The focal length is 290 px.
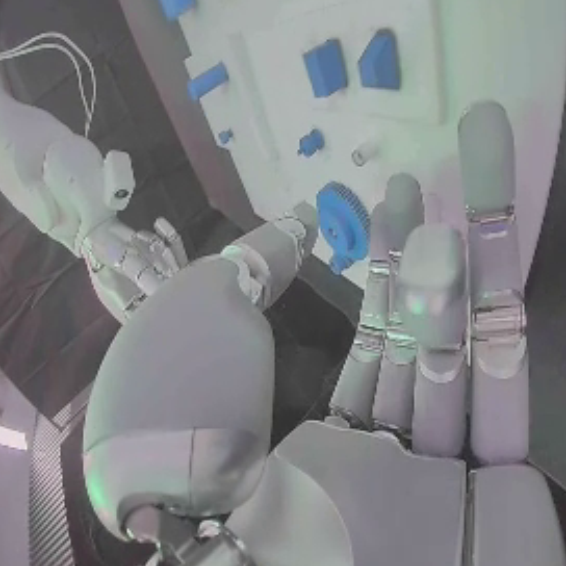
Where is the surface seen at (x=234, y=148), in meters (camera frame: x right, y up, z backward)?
(-0.067, 0.141, -0.357)

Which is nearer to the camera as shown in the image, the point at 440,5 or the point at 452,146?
the point at 440,5

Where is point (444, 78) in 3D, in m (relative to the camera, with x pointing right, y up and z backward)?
(0.070, 0.073, -0.099)

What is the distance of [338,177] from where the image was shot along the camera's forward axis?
0.21 meters

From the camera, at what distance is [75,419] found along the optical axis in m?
1.12

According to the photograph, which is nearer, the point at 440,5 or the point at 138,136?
the point at 440,5

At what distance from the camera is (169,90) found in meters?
0.51

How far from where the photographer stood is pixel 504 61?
0.07 m

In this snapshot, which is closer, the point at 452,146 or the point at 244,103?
the point at 452,146

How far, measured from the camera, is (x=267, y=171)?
1.033 ft

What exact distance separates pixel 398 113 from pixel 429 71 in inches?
1.03

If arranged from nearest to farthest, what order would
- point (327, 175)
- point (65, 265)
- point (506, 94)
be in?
1. point (506, 94)
2. point (327, 175)
3. point (65, 265)

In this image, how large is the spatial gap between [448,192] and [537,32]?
82mm

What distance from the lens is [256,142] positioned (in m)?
0.28

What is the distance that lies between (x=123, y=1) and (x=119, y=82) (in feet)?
1.68

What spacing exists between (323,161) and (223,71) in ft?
0.40

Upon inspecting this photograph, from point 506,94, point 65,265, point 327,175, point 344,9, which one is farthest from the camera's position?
point 65,265

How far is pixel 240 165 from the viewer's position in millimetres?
377

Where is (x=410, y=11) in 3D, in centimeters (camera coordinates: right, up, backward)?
(5.1, 9.1, -8.9)

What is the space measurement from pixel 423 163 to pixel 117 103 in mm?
1172

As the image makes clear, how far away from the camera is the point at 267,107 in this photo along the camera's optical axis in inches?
9.28

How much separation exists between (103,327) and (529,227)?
145.5 centimetres

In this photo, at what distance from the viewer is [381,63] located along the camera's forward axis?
10.4cm
